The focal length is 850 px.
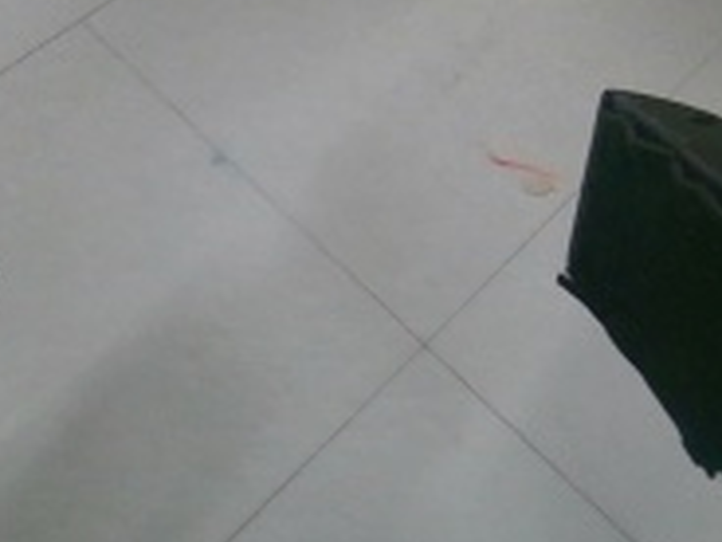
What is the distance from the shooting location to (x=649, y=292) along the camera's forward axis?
9.8 cm

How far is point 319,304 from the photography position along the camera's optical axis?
14.9cm

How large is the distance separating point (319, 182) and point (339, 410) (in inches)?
1.69

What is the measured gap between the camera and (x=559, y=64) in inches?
7.14

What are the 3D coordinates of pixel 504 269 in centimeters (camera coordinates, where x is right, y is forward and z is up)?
(2.5, 15.9, 0.1)

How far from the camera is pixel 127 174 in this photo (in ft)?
0.499

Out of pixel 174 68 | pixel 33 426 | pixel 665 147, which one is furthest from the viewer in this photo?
pixel 174 68

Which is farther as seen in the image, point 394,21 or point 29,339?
point 394,21

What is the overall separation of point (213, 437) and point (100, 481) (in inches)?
0.75

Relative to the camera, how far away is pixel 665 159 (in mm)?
94

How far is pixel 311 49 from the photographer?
0.562 ft

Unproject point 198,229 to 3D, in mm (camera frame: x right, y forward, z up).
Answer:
(-29, 150, 7)

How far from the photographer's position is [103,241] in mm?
146

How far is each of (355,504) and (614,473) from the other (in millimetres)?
43

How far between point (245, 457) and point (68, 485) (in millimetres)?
28

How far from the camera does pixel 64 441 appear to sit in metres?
0.131

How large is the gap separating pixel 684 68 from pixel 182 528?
136 mm

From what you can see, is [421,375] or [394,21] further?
[394,21]

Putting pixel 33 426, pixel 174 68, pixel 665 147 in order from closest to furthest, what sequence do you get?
pixel 665 147
pixel 33 426
pixel 174 68

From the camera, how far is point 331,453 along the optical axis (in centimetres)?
13.9

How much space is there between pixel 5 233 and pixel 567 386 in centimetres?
10.0

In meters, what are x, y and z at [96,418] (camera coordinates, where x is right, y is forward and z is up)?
(-0.042, 0.133, -0.024)

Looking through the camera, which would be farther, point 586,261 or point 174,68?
point 174,68
